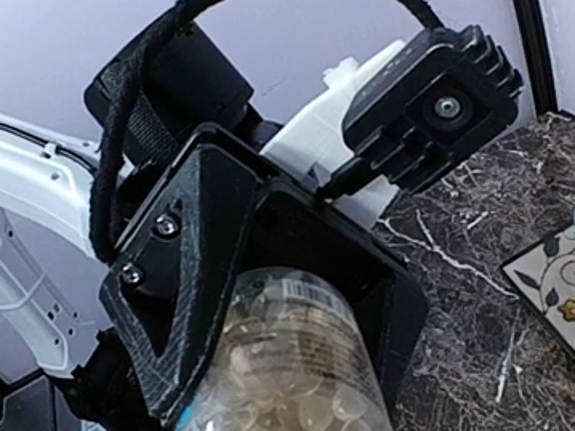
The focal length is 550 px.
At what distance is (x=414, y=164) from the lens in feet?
0.545

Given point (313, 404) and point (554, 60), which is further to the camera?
point (554, 60)

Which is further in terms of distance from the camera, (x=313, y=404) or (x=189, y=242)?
(x=189, y=242)

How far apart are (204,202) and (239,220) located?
0.036ft

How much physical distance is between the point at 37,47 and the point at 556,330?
0.649 metres

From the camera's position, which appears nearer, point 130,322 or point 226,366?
point 226,366

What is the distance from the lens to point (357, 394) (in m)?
0.109

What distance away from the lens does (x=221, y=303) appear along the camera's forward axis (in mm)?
130

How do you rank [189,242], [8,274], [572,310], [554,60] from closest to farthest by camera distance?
1. [189,242]
2. [8,274]
3. [572,310]
4. [554,60]

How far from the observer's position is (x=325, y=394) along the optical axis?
103mm

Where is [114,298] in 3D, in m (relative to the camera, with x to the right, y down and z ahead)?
(-0.056, 0.026, 0.169)

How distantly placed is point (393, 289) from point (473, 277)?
1.519ft

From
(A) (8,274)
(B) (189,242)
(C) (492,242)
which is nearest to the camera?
(B) (189,242)

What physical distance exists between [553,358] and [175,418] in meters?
0.472

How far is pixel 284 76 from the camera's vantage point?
0.707 meters

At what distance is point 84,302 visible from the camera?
76.8 cm

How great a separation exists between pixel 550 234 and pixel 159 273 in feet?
1.753

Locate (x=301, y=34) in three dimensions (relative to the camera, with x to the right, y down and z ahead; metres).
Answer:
(0.019, -0.236, 0.689)

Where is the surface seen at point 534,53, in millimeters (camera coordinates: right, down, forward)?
(390, -262, 789)

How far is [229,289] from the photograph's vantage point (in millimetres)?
135

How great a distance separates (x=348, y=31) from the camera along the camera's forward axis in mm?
707

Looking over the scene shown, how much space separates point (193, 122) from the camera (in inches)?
9.50

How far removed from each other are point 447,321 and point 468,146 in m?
0.446
